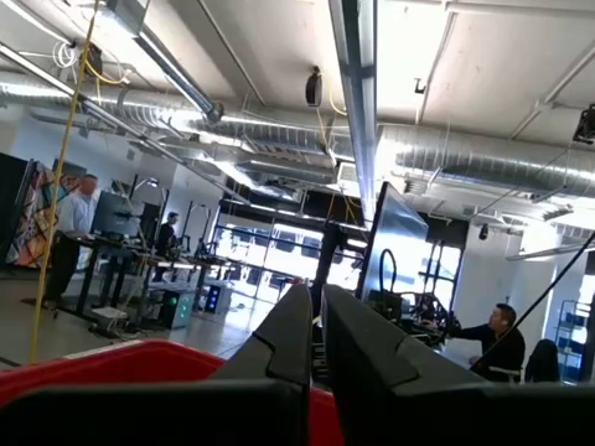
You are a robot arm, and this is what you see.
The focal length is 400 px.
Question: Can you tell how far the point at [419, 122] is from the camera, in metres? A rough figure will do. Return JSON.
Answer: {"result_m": 4.14}

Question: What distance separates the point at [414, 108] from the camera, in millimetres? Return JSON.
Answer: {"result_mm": 3931}

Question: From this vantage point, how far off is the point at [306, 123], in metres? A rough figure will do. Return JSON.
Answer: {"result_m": 4.38}

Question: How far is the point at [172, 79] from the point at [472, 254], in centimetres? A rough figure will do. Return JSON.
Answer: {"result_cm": 434}

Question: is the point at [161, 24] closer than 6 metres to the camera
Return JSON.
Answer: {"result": true}

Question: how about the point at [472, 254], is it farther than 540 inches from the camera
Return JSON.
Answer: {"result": false}

